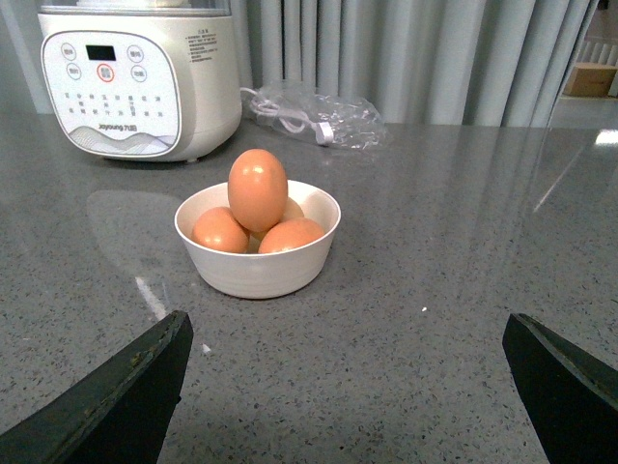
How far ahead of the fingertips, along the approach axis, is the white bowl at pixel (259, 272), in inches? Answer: About 4.9 in.
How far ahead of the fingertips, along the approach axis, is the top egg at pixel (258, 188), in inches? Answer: About 6.5 in.
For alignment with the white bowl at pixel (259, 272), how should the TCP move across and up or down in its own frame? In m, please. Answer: You'd move 0.040 m left and 0.071 m down.
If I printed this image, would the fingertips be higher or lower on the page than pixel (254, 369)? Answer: In the image, the fingertips appear higher than pixel (254, 369).
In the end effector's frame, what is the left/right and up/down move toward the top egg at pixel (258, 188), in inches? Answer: Shift 1.7 in left and 1.3 in down.
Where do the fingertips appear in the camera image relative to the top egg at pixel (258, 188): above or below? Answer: In the camera image, the fingertips are below the top egg at pixel (258, 188).
